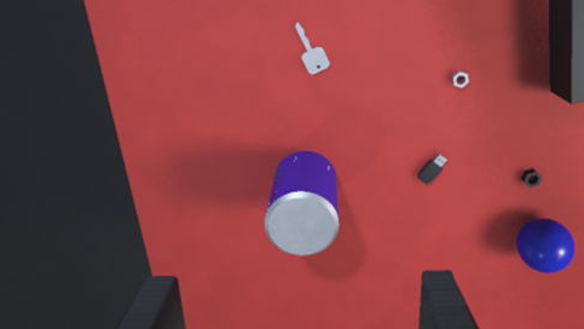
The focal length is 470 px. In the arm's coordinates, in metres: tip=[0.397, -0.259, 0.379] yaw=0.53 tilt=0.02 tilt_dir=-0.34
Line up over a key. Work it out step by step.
Key: pixel (312, 55)
Where the gripper would land: (318, 47)
Error right in the picture: about -0.005 m
Error up in the picture: about -0.007 m
Picture right, in the arm's axes = (cos(yaw), sin(yaw)) = (cos(0.53), sin(0.53)) = (0.863, 0.506)
Picture up, in the arm's axes = (-sin(yaw), cos(yaw)) = (-0.506, 0.863)
Move = error right * picture right + error up * picture up = -0.005 * (0.863, 0.506) + (-0.007) * (-0.506, 0.863) = (-0.001, -0.009) m
Goal = tip + move = (0.397, -0.259) + (-0.001, -0.009) = (0.396, -0.268) m
Distance to move = sqrt((-0.001)^2 + (-0.009)^2) = 0.009 m
Already lined up (within 0.02 m)? 0.009 < 0.02, so yes
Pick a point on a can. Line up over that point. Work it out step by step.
Can: pixel (302, 205)
Where the gripper would land: (318, 47)
Error right in the picture: about -0.017 m
Error up in the picture: about -0.132 m
Picture right, in the arm's axes = (cos(yaw), sin(yaw)) = (cos(0.53), sin(0.53)) = (0.863, 0.506)
Picture up, in the arm's axes = (-sin(yaw), cos(yaw)) = (-0.506, 0.863)
Move = error right * picture right + error up * picture up = -0.017 * (0.863, 0.506) + (-0.132) * (-0.506, 0.863) = (0.052, -0.123) m
Goal = tip + move = (0.397, -0.259) + (0.052, -0.123) = (0.449, -0.382) m
Distance to move = sqrt(0.052^2 + (-0.123)^2) = 0.134 m
Already lined up (within 0.02 m)? 0.134 >= 0.02, so no
